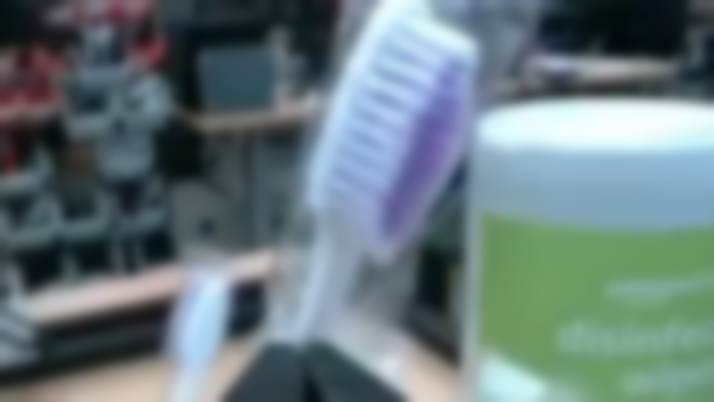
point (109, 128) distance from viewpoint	2.049 m
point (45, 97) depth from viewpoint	1.973 m
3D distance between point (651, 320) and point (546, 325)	0.037 m
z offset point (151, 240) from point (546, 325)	1.914 m
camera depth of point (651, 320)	0.305 m
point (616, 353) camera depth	0.308 m
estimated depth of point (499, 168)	0.314 m
